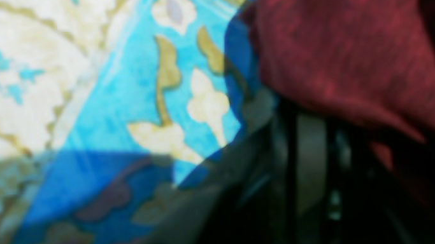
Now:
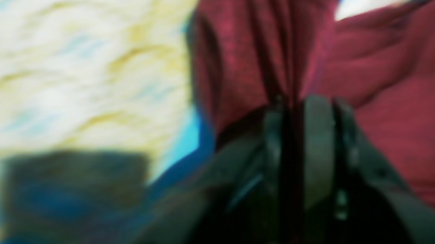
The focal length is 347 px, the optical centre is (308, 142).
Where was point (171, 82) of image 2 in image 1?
[49, 60]
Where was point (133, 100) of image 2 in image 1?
out of view
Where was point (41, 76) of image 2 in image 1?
out of view
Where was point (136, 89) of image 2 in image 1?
out of view
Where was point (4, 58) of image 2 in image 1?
out of view
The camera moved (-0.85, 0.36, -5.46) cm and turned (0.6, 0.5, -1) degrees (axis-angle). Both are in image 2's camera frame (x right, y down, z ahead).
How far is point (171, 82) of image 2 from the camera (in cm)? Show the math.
Match in image 1: (49, 60)
Lens distortion: small
Without the rotation = (49, 60) rotated by (-0.6, -0.5, 1) degrees = (46, 59)
Parallax in x = 46 - 171 = -125 px
Pixels from centre = 46 - 308 = -262 px
Depth = (focal length * move right - pixels from centre * move ahead) / parallax = (347 * (-0.85) - (-262) * (-5.46)) / (-125) = (-294.95 - 1430.52) / (-125) = -1725.47 / (-125) = 13.8 cm
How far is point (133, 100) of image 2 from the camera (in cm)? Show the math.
Match in image 1: out of view, so can't triangulate
Depth by eye: about 13.1 cm
